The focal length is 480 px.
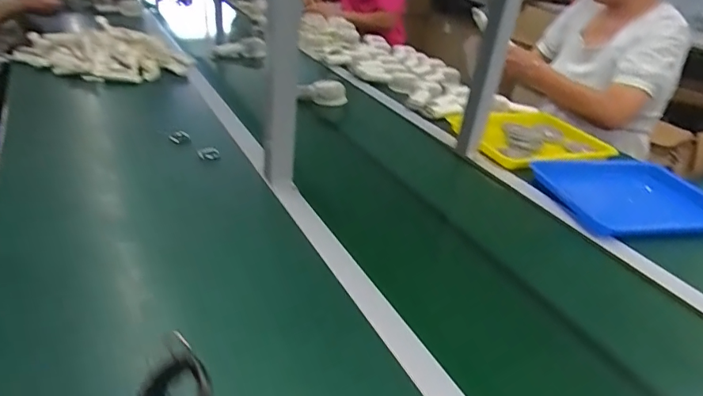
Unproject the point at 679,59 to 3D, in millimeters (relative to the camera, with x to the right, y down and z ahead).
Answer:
(866, -364, 1253)

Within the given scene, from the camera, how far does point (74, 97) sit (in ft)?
3.758

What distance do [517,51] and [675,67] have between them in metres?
0.406

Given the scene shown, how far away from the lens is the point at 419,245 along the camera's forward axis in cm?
109.4

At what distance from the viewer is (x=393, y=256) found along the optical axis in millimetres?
1101

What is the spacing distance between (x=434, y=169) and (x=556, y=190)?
0.249 metres

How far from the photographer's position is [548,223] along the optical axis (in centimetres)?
101.0

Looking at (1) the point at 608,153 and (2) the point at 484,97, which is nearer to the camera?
(2) the point at 484,97

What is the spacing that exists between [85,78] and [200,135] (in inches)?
14.22

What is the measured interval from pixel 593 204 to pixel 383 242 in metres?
0.492

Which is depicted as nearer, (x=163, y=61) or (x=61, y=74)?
(x=61, y=74)

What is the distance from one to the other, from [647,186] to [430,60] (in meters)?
0.885

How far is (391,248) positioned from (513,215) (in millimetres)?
277

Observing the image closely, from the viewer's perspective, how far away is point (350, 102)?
1284mm

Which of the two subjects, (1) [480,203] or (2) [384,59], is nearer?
(1) [480,203]

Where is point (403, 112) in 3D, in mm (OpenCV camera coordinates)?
(130, -213, 1189)

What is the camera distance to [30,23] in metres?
1.276

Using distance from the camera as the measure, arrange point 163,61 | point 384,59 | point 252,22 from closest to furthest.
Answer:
point 163,61
point 384,59
point 252,22

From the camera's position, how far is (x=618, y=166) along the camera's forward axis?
109.6 cm

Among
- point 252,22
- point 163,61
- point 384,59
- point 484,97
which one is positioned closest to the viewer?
point 484,97

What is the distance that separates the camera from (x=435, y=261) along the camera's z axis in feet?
3.558

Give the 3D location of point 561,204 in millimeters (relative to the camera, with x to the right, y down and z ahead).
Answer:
(414, 13, 936)

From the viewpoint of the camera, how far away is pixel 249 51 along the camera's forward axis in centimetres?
161.4
